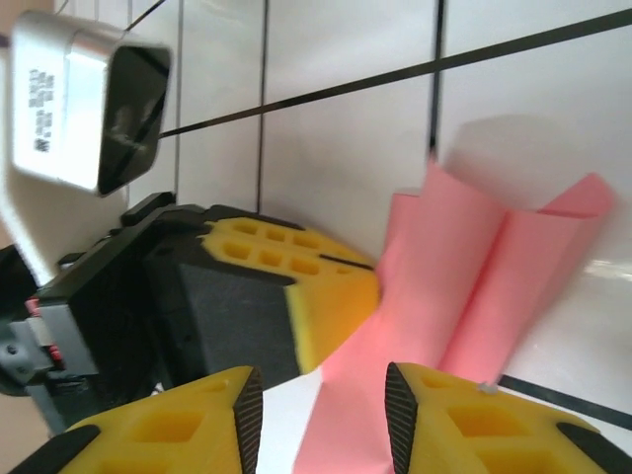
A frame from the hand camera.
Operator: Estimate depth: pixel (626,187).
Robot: 3.8 inches
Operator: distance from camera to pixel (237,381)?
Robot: 3.1 inches
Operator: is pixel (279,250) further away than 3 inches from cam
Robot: yes
